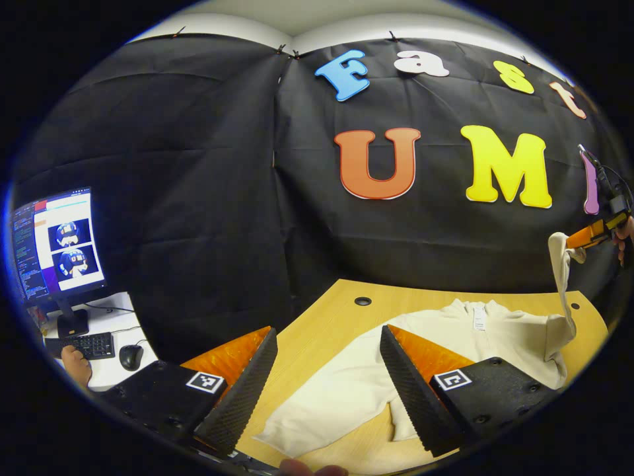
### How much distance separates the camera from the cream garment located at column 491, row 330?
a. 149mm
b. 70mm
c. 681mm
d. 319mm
d

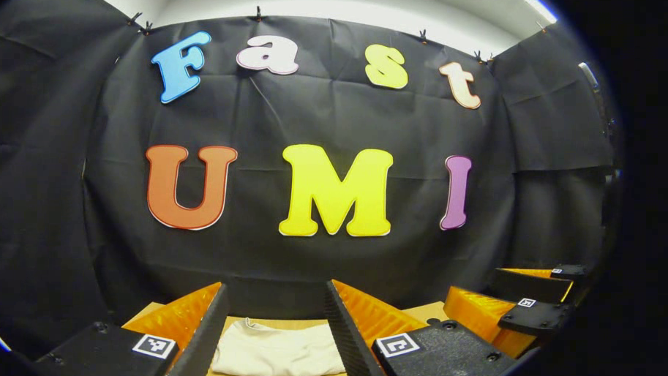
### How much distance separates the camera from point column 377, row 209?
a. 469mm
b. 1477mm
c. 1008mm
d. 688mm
d

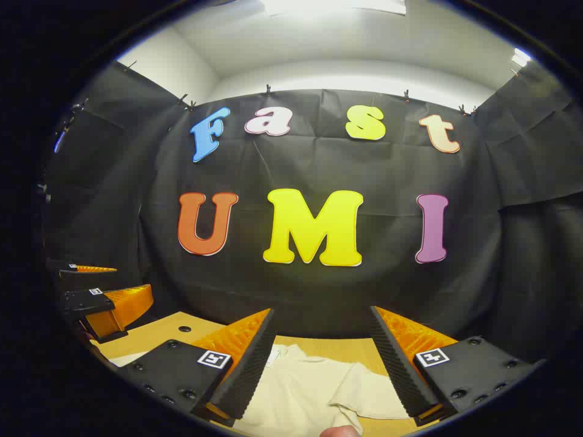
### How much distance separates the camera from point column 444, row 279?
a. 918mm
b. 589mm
b

